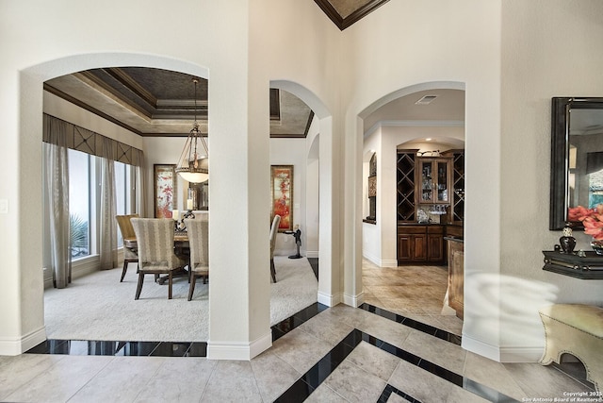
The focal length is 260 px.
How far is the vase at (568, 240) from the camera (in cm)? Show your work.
Opposite edges: (567, 224), (567, 253)
Physical size ≈ 20.9 cm
Size in pixels = 253 − 224 = 29 px
Depth = focal length × physical size / size in pixels = 260 × 20.9 / 29 = 187.4 cm
